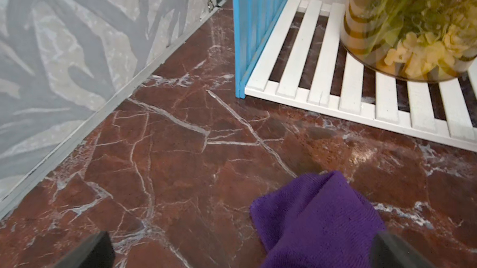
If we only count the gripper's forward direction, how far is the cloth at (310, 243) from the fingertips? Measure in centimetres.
3.7 centimetres.
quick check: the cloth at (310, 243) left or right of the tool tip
Right.
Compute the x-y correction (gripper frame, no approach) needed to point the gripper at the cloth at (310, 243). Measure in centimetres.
Right: 3.9 centimetres, then down: 4.9 centimetres.
